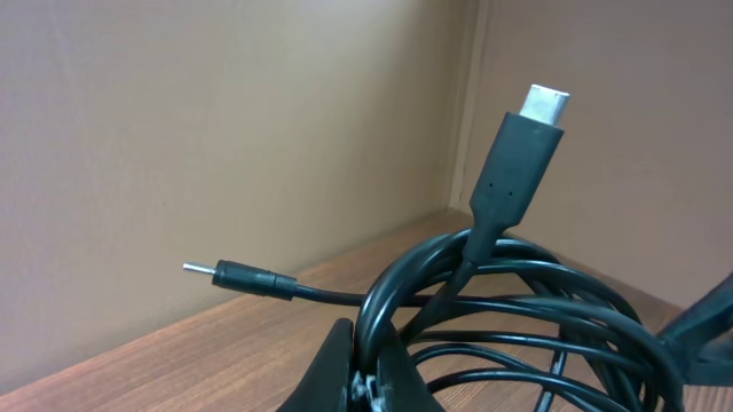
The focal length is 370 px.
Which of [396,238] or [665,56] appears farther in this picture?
[396,238]

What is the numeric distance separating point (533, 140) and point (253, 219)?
62.1 cm

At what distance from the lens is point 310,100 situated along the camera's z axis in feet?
2.112

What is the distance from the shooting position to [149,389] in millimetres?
492

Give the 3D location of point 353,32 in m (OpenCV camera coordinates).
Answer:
(-0.024, -0.306, 0.650)

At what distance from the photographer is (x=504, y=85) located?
2.721 feet

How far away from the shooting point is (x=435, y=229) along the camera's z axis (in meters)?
0.921

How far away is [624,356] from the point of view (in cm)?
10.7

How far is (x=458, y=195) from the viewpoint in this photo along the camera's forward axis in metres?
1.008

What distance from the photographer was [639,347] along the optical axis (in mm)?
104

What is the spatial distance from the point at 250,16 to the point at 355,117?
0.258 metres

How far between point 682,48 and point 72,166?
2.970ft

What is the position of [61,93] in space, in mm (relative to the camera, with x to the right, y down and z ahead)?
(-358, -133, 429)

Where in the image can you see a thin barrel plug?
[235, 275]

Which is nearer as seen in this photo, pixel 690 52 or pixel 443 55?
pixel 690 52

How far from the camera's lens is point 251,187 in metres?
0.629

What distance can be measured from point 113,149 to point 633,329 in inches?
22.32

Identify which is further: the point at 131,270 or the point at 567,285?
the point at 131,270
